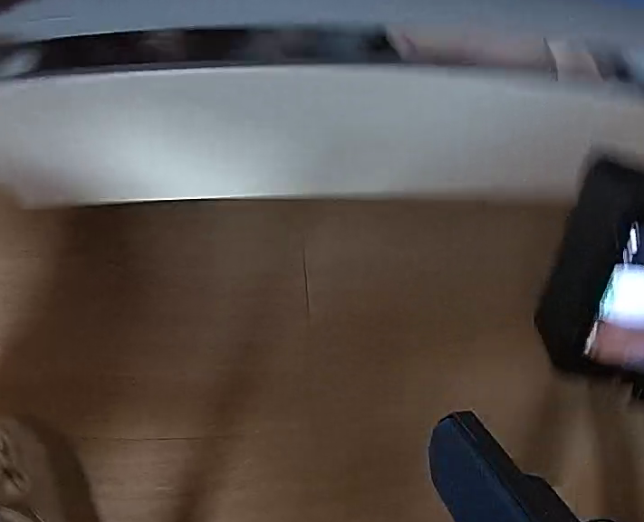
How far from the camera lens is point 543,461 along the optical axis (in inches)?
20.40

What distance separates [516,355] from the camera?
0.533m

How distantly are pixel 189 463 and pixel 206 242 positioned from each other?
0.201 m

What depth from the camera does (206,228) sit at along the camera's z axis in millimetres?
497

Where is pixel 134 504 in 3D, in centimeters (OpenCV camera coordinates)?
(-15.6, 21.9, 43.7)

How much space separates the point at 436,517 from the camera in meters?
0.489

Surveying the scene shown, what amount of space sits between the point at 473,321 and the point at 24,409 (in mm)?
430

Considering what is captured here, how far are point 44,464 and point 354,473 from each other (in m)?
0.270

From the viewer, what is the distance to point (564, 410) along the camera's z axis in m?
0.533

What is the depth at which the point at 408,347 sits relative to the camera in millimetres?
512

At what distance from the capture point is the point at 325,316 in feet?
1.648

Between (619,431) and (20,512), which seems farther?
(619,431)

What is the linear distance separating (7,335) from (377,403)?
1.131 ft

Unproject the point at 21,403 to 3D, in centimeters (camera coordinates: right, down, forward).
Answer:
(-26.4, 13.3, 43.4)

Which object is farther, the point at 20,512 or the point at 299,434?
the point at 299,434

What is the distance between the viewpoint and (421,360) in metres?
0.512

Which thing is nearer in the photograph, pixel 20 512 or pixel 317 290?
pixel 20 512
